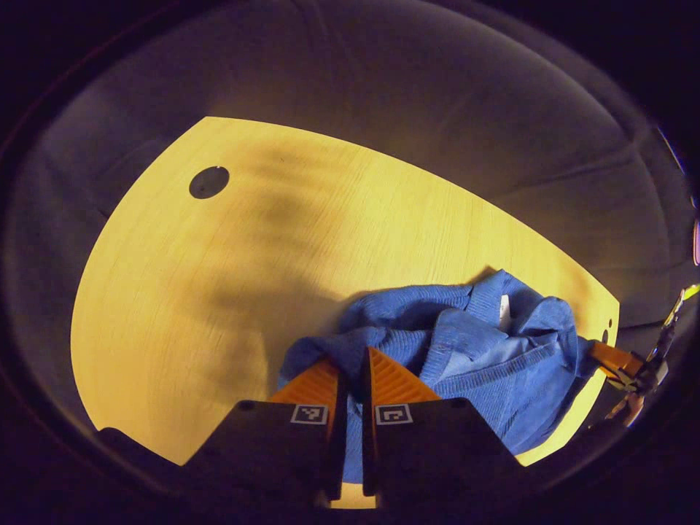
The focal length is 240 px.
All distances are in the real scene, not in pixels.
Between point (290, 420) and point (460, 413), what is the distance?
0.203 feet

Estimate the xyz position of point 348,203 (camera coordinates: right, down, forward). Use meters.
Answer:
(-0.002, -0.081, 0.272)

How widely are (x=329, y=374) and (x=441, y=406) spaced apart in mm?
62

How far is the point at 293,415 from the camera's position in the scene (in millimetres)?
66

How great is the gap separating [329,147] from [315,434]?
34.1 cm

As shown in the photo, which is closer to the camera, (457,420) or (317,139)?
(457,420)

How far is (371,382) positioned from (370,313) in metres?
0.122

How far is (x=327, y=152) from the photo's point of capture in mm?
288

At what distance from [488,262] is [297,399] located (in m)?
0.299

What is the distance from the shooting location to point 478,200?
31.2 centimetres

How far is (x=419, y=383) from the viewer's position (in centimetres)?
9.4

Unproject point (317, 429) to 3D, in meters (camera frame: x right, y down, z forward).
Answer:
(-0.012, 0.064, 0.060)

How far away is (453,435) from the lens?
49 millimetres

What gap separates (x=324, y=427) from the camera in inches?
2.38

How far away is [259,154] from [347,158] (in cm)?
12.2

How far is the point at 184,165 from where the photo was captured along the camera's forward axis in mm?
256

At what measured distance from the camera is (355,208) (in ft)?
0.888

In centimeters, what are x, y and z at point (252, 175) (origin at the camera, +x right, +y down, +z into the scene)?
(-12.6, -12.9, 26.5)

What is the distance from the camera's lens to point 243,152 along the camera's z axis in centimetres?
27.1
